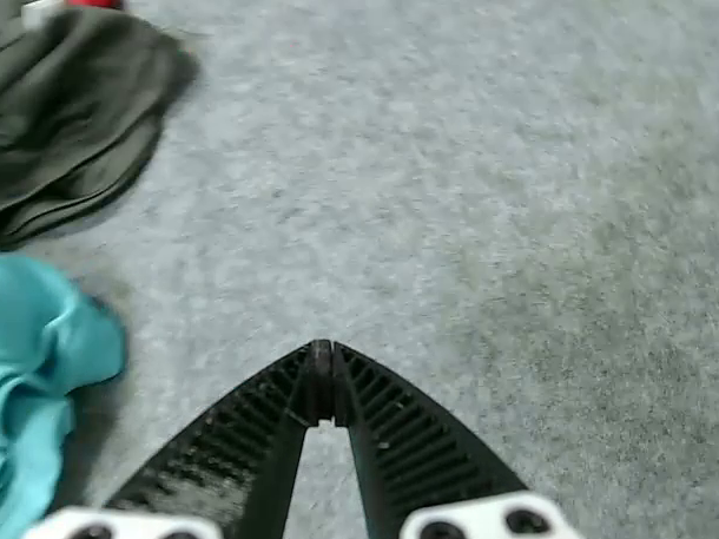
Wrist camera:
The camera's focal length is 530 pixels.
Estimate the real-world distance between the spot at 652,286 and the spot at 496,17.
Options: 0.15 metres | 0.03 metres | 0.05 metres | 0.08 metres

0.15 metres

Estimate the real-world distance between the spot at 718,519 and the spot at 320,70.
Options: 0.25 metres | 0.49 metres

0.25 metres

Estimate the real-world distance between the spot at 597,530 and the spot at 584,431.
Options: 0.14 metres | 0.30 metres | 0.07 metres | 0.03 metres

0.03 metres

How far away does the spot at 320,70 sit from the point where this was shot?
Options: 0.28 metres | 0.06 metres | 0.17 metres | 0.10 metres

0.28 metres

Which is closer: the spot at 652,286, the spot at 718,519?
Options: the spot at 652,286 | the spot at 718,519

the spot at 718,519

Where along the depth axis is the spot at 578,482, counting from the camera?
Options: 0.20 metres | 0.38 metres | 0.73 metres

0.20 metres

